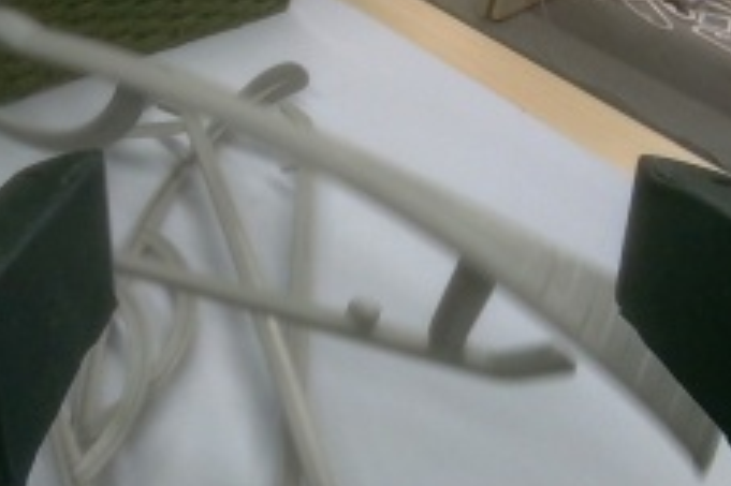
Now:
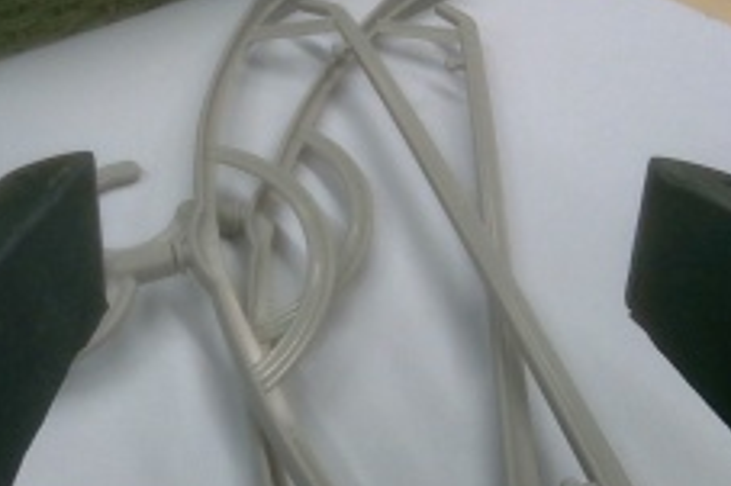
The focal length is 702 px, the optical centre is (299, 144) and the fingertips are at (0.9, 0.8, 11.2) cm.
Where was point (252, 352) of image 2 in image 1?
[74, 454]
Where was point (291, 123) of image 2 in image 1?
[137, 224]
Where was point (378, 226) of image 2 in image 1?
[201, 323]
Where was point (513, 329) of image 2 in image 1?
[297, 420]
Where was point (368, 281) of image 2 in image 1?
[186, 376]
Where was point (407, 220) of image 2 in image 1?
[229, 315]
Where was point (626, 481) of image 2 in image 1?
out of view
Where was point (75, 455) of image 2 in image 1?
out of view
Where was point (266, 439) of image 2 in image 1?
out of view
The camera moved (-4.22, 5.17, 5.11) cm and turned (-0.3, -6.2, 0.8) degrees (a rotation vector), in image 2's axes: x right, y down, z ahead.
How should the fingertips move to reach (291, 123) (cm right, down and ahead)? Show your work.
Same point in image 1: (137, 224)
Lens distortion: small
Without the rotation = (137, 224) rotated by (0.3, 6.2, -0.8) degrees = (217, 221)
Shift in y = 221 - 123 = 98 px
Pixels from centre = 221 - 144 = 77 px
Depth = (focal length * move down - pixels from centre * move ahead) / shift = (702 * 5.17 - 77 * 5.11) / 98 = (3629.34 - 393.47) / 98 = 3235.87 / 98 = 33.0 cm
Right of the camera = (x - centre x) * depth / focal length = (291 - 299) * 33.0 / 702 = -0.4 cm
Down from the camera = (y - centre y) * depth / focal length = (123 - 144) * 33.0 / 702 = -1.0 cm
Offset = (right, down, depth) - fingertips = (-0.4, -1.0, 33.0) - (0.9, 0.8, 11.2) = (-1.3, -1.8, 21.8) cm
Is that point where the fingertips would close? no
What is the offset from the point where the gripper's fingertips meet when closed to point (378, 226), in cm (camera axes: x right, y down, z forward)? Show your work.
Same point in image 1: (201, 323)
Lens distortion: small
Without the rotation = (201, 323) rotated by (0.3, 6.2, -0.8) degrees = (280, 318)
Shift in x = 280 - 378 = -98 px
Pixels from centre = 280 - 299 = -19 px
Depth = (focal length * move right - pixels from centre * move ahead) / shift = (702 * (-4.22) - (-19) * 5.11) / (-98) = (-2962.44 - (-97.09)) / (-98) = -2865.35 / (-98) = 29.2 cm
Right of the camera = (x - centre x) * depth / focal length = (378 - 299) * 29.2 / 702 = 3.3 cm
Down from the camera = (y - centre y) * depth / focal length = (226 - 144) * 29.2 / 702 = 3.4 cm
Offset = (right, down, depth) - fingertips = (3.3, 3.4, 29.2) - (0.9, 0.8, 11.2) = (2.4, 2.6, 18.0) cm
Is that point where the fingertips would close? no
